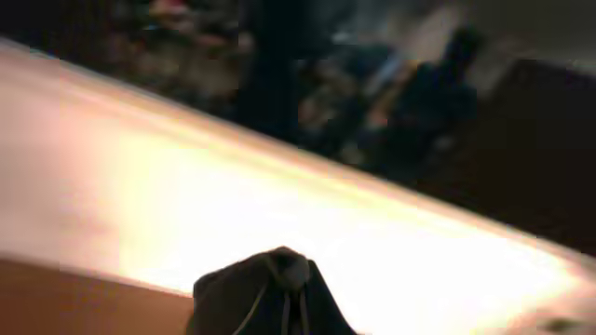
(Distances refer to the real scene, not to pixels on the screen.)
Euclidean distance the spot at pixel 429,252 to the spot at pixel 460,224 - 0.082 m
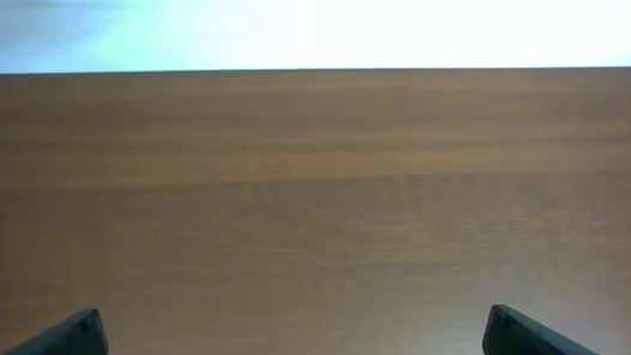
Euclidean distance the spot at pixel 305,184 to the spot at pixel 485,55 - 0.290 m
